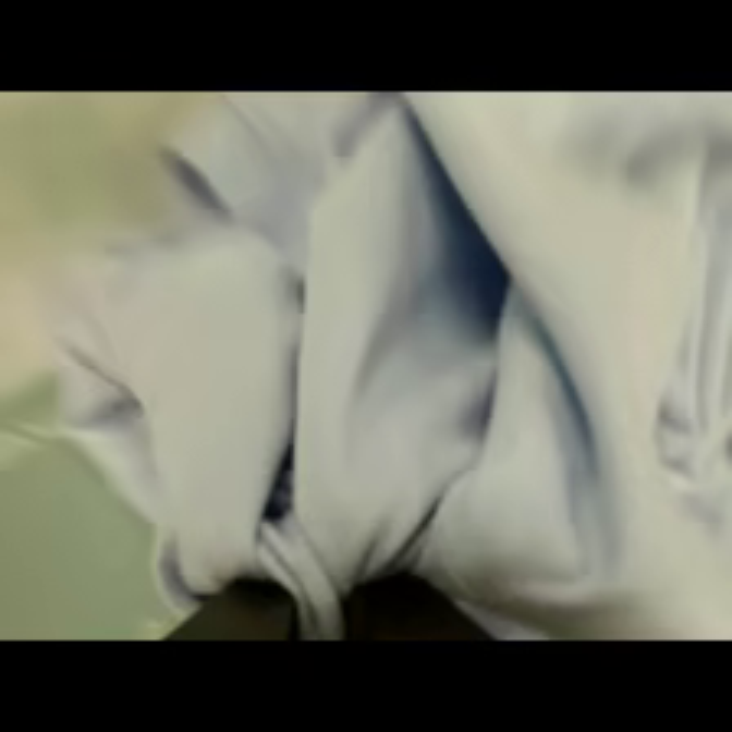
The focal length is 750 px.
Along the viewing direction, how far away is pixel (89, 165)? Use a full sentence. The camera is separated from pixel (89, 165) by 29.7 centimetres.
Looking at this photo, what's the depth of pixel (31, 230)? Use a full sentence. The camera is separated from pixel (31, 230) by 30.2 centimetres.
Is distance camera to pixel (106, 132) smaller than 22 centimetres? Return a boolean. False
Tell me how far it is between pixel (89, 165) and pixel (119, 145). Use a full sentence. Measured point to point, pixel (89, 165) and pixel (119, 145) are 1.4 centimetres apart.
